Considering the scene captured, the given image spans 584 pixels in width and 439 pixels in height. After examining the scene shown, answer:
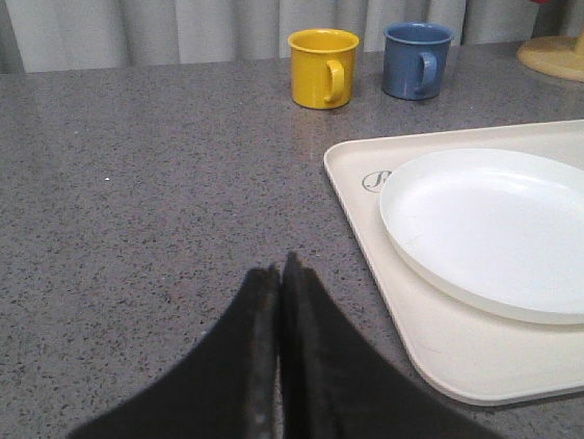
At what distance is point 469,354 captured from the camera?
0.297 meters

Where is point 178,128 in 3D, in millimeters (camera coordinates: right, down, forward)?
(-120, -96, 530)

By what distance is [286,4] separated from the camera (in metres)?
0.667

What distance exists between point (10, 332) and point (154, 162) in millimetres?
206

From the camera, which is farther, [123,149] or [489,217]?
[123,149]

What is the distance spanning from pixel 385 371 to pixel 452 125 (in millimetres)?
499

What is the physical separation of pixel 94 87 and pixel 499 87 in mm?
496

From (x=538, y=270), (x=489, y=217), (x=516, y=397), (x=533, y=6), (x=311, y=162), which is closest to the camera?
(x=516, y=397)

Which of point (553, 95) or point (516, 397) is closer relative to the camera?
point (516, 397)

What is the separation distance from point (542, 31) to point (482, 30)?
0.316ft

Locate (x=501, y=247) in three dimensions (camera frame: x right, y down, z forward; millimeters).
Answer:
(149, 19, 370)

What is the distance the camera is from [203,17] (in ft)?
2.175

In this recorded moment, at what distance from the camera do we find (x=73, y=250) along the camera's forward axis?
36.9 centimetres

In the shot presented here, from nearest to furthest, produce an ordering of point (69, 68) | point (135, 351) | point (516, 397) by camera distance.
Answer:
1. point (516, 397)
2. point (135, 351)
3. point (69, 68)

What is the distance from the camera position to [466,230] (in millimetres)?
386

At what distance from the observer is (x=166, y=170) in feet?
1.513

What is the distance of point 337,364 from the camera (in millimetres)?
79

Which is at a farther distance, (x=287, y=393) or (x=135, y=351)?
(x=135, y=351)

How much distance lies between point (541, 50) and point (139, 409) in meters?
0.770

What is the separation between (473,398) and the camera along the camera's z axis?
0.868ft

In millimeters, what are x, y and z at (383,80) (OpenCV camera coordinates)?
(110, -166, 603)

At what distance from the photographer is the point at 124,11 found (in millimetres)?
652

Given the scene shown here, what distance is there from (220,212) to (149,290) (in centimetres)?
9.5
